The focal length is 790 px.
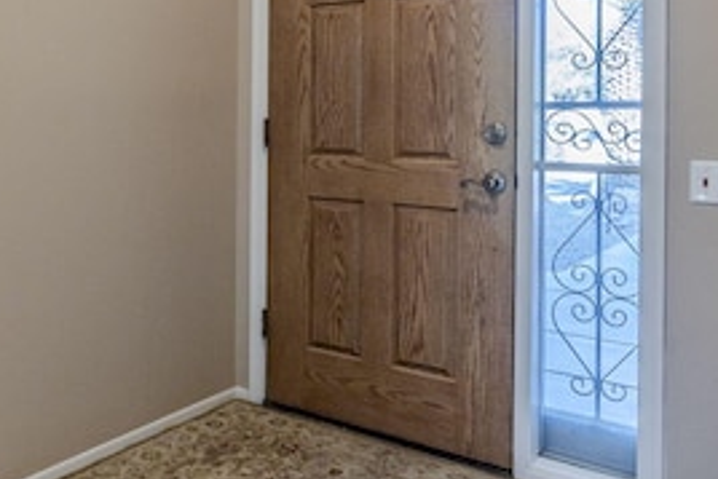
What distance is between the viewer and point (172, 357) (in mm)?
2985

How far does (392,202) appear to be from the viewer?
292 centimetres

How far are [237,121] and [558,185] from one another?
3.98ft

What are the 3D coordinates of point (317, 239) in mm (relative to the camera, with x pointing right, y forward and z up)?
(-172, 3095, 6)

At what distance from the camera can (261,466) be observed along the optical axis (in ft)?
9.03

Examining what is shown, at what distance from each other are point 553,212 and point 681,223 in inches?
14.9

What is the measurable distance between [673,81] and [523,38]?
43 centimetres

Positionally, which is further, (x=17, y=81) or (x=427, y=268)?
(x=427, y=268)

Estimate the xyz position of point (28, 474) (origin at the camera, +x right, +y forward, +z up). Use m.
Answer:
(-1.02, 2.42, -0.73)

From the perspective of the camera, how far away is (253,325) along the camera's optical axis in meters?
3.30

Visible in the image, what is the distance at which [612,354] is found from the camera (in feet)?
9.12

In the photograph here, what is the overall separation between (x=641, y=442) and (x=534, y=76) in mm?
1107

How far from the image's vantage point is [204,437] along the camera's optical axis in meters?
2.95

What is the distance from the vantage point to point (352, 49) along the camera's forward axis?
9.51ft

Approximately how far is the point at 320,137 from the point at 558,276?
0.93 meters

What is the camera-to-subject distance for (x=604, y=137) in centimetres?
266

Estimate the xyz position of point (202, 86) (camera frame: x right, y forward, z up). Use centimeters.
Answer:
(-60, 297, 58)

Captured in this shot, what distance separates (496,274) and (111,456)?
4.65ft

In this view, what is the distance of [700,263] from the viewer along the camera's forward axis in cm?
251

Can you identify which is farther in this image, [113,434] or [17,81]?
[113,434]

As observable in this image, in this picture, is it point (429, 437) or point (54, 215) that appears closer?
point (54, 215)
